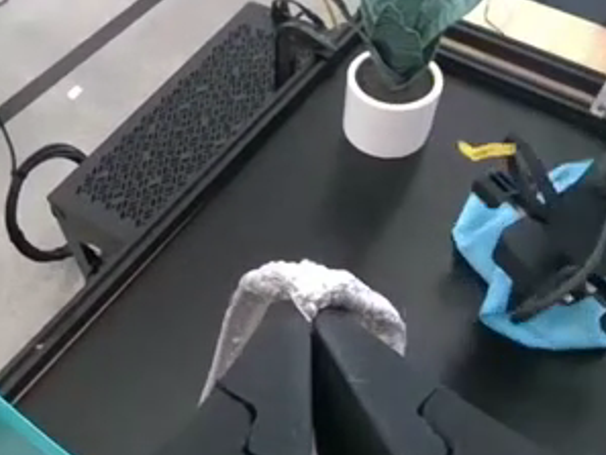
Ranking the spot at (96,127) and the spot at (419,103) by distance from the camera, which comes out farther?
spot at (96,127)
What's the 3D distance the spot at (517,272) to the spot at (541,280)? Use cm. Leave out the unit.
2.0
Assess if the spot at (541,280) is at a larger distance from the camera than the spot at (119,113).
No
Guess how far the spot at (498,394) is from the lens. Use cm. Leave out the unit.
57.1
Seen from the camera, which is farther off, the spot at (517,272) or the spot at (311,331)?
spot at (517,272)
